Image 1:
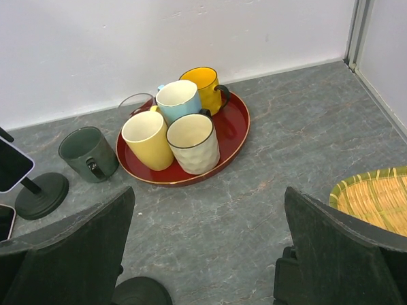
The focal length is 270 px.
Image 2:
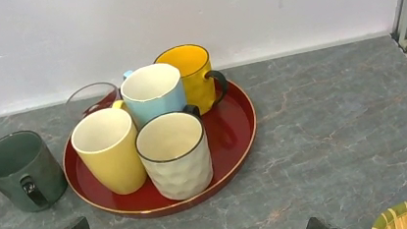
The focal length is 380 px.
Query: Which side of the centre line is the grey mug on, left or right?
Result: Left.
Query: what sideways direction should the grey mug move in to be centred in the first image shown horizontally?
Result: Right.
